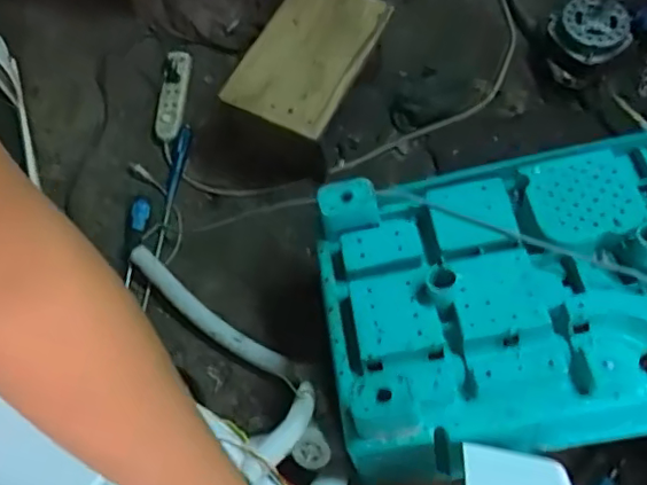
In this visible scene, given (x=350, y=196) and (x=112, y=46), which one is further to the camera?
(x=112, y=46)

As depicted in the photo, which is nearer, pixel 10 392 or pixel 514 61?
pixel 10 392

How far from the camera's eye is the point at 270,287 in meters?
1.084

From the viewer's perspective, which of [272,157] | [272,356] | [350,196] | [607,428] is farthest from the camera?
[272,157]

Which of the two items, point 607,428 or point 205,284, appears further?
point 205,284

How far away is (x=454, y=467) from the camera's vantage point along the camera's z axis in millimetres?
883

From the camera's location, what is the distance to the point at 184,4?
1320mm

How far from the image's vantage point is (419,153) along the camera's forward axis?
1222 millimetres

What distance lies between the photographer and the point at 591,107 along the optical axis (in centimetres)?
127.9

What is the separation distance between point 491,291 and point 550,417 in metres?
0.165

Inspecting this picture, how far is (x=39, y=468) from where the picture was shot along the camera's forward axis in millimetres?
593

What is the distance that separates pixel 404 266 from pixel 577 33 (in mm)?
598

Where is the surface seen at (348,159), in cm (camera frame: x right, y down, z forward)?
(4.4, -15.1, 123.2)

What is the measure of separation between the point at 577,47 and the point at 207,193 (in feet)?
2.294

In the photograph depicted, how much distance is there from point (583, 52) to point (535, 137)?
0.158 meters

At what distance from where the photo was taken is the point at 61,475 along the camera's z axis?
0.582m

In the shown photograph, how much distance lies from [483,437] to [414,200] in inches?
13.06

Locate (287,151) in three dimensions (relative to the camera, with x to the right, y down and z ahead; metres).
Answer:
(-0.066, -0.157, 1.166)

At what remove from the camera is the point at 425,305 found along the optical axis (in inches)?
32.27

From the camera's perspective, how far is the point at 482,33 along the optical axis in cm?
136.2

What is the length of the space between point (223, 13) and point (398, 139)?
1.409ft

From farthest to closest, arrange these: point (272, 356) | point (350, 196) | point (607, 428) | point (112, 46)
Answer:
point (112, 46), point (272, 356), point (350, 196), point (607, 428)

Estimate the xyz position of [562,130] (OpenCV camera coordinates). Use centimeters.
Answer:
(43.5, -20.2, 122.5)
